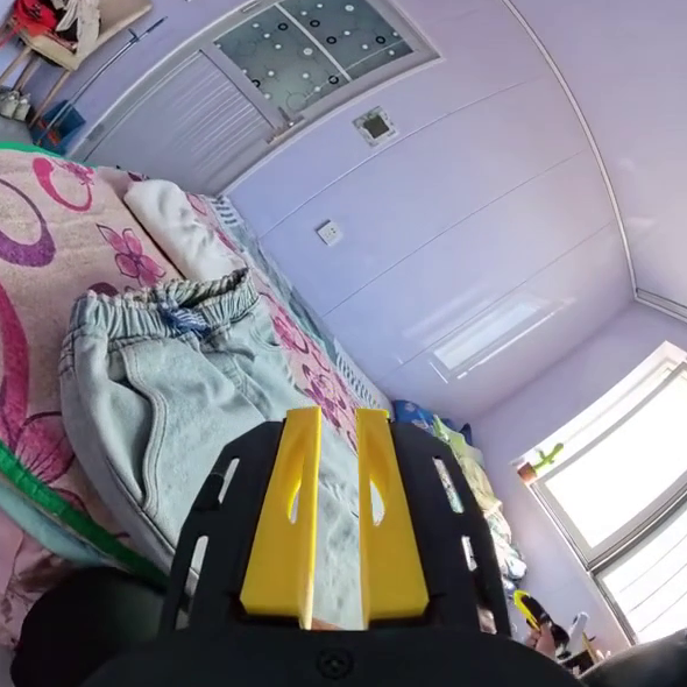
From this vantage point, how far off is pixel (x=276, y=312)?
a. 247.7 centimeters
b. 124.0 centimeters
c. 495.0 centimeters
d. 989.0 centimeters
b.
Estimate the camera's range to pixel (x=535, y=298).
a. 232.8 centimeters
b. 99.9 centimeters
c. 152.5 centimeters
a.
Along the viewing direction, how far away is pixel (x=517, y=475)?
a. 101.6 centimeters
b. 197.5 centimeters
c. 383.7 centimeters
b.
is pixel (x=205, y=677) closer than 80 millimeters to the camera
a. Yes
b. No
a.
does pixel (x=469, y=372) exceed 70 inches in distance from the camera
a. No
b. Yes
b.
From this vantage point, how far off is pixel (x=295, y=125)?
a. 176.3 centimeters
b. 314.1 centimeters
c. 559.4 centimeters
a.
